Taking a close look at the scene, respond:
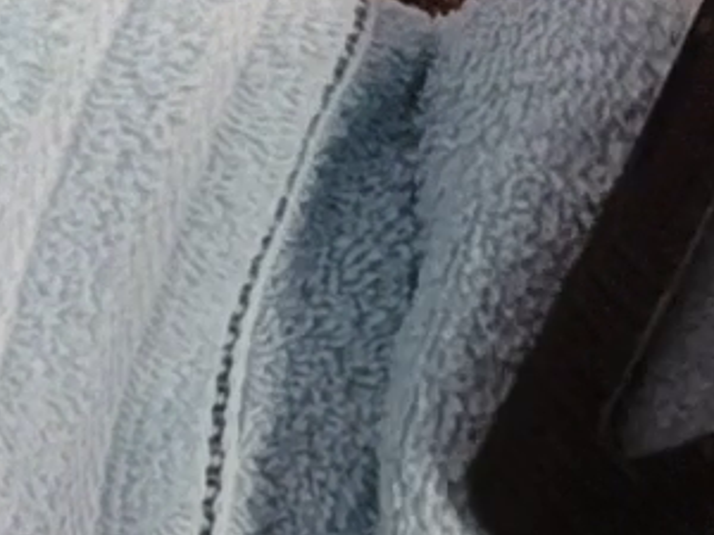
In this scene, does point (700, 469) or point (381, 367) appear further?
point (381, 367)

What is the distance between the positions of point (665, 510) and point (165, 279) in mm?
63

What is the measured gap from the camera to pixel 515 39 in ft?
0.317

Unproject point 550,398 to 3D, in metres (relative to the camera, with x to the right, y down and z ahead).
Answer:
(0.020, 0.013, 0.080)

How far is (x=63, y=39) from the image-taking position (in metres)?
0.097

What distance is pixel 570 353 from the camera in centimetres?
8.0

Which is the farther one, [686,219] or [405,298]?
[405,298]

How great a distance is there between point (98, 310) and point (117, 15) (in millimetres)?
38

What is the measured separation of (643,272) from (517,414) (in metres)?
0.019

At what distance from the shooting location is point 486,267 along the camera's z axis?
3.52 inches

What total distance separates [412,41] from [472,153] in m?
0.031

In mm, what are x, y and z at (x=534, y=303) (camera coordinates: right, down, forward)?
(19, 4, 87)

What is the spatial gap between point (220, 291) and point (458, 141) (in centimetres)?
3.4

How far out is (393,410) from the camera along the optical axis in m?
0.090

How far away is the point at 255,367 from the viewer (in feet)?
0.323

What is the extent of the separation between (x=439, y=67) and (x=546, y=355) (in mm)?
48

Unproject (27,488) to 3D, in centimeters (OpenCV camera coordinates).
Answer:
(-3.8, 2.3, 8.5)

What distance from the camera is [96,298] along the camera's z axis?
0.093 metres

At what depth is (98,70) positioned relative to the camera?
0.098 metres

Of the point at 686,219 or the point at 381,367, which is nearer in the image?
the point at 686,219

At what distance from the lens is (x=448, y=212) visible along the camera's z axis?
0.320 feet
